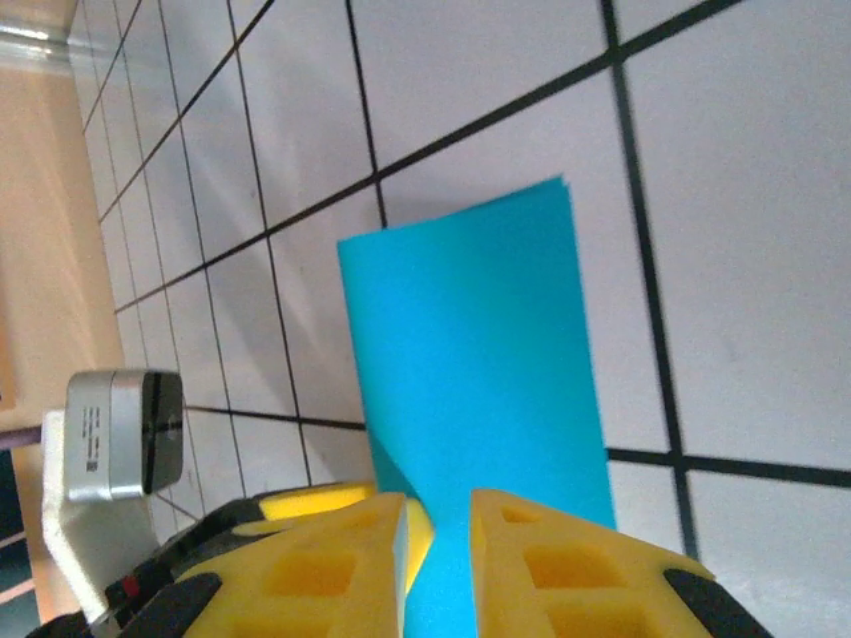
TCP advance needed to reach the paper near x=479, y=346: 8.0cm
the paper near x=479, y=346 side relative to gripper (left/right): right
